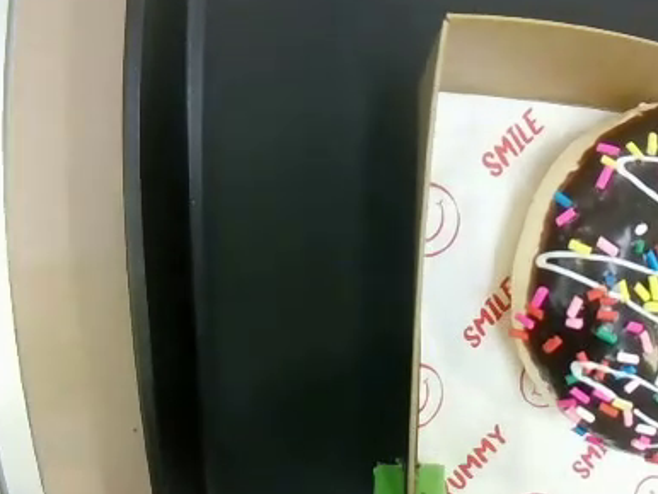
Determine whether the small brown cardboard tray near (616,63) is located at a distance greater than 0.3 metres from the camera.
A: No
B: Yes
A
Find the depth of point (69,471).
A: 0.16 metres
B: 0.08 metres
A
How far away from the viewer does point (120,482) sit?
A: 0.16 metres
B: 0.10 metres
A
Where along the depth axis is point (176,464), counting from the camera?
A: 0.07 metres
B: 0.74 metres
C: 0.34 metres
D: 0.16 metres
D
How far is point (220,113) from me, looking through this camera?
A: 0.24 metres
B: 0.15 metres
B
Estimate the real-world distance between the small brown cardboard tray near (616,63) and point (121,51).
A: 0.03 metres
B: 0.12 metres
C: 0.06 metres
B
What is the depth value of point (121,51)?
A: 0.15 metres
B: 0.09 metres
A
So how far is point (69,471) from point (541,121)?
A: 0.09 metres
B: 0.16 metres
B
